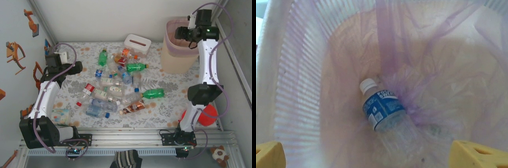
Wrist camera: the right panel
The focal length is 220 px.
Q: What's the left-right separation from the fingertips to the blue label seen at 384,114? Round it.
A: 3 cm right
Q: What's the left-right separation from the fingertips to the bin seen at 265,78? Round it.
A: 7 cm left
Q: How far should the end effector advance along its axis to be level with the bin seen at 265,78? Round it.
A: 7 cm
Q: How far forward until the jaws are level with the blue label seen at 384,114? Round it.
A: 23 cm
